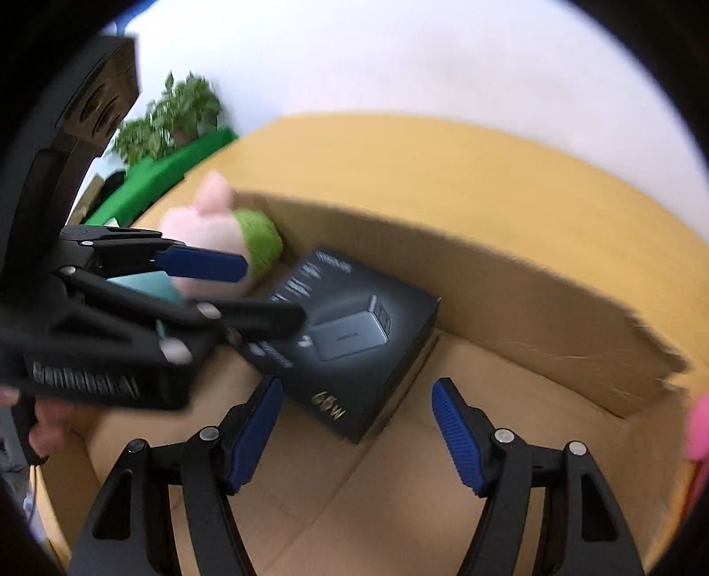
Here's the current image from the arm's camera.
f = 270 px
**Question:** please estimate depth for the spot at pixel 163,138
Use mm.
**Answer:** Approximately 736 mm.

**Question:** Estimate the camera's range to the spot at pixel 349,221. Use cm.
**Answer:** About 19.4 cm.

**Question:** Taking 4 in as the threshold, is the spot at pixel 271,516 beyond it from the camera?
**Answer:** Yes

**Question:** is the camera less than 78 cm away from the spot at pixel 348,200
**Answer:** Yes

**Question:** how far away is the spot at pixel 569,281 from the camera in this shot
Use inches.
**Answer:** Its depth is about 4.7 in.

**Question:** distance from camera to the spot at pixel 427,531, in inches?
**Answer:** Around 4.7 in.

